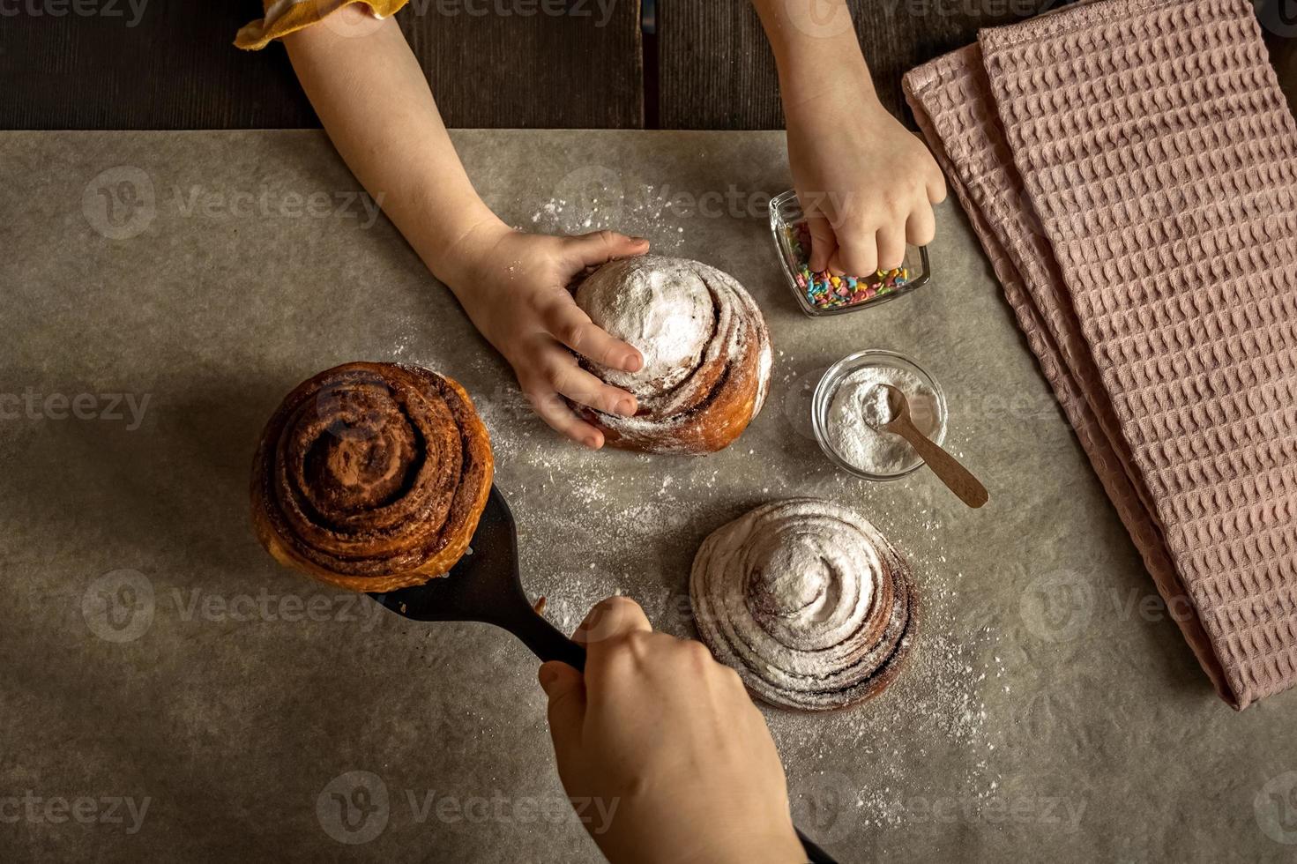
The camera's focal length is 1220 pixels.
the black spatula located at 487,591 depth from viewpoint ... 54.9 cm
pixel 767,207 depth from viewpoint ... 61.6 cm
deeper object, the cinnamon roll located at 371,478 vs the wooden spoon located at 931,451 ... The wooden spoon
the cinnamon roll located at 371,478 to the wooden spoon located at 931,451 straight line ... 25.5 cm
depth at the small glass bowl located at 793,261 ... 60.3 cm
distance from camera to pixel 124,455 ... 59.5 cm
